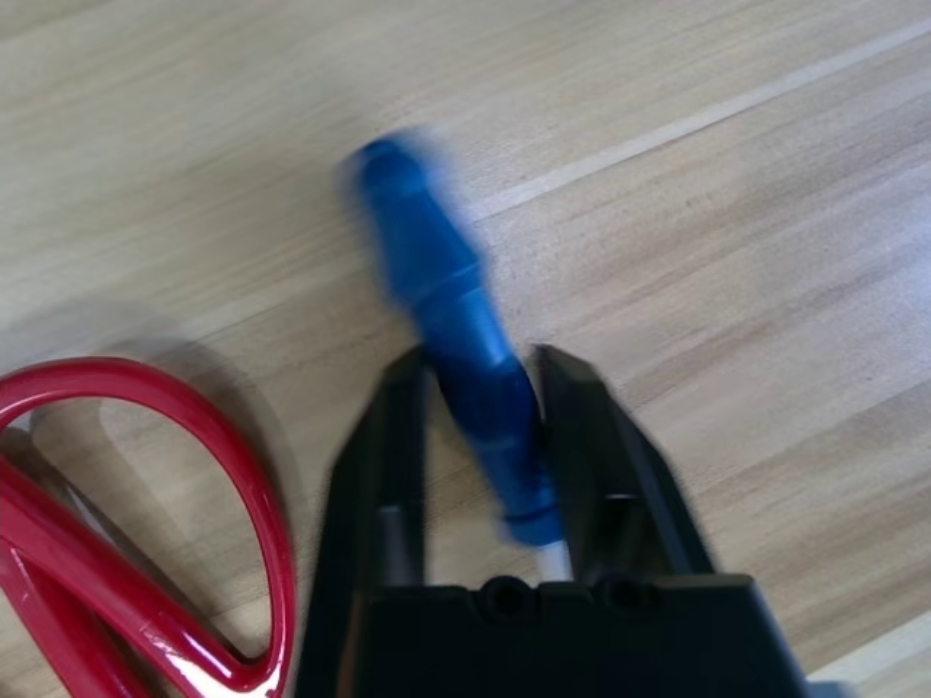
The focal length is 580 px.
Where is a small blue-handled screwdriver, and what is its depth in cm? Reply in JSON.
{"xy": [444, 291], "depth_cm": 12.1}
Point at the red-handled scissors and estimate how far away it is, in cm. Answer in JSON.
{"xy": [160, 553], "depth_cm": 14.6}
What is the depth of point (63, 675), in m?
0.138
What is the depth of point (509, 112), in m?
0.138
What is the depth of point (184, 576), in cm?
14.7
